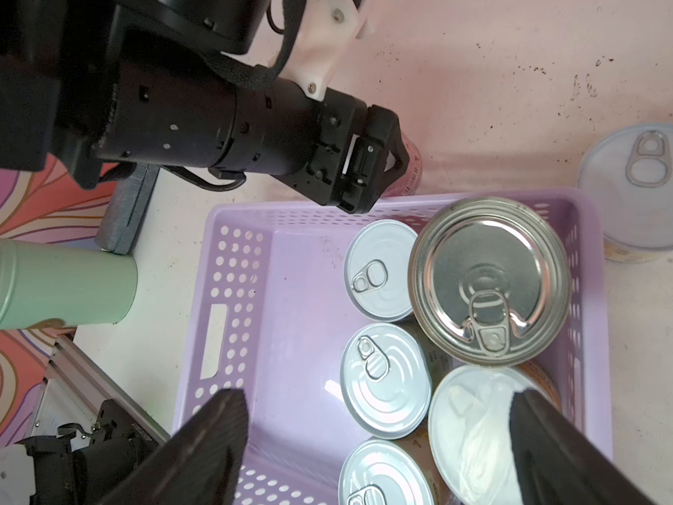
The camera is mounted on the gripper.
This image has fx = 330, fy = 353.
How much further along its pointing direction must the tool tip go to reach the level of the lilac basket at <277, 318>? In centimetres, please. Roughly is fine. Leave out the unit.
23

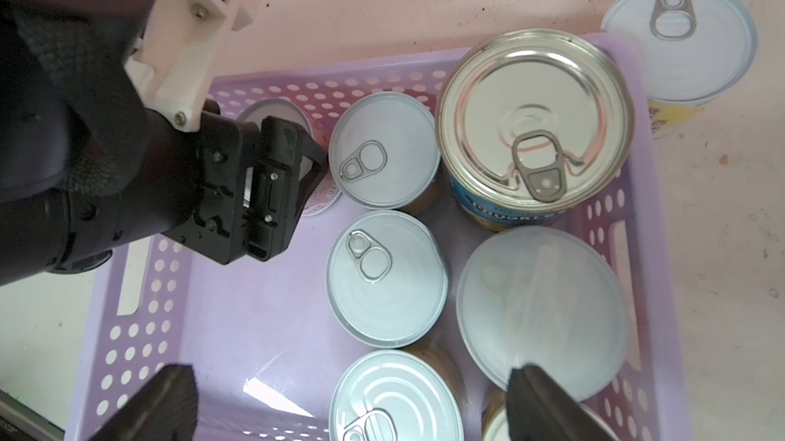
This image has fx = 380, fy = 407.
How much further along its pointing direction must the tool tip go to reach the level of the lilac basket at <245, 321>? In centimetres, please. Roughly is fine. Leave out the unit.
17

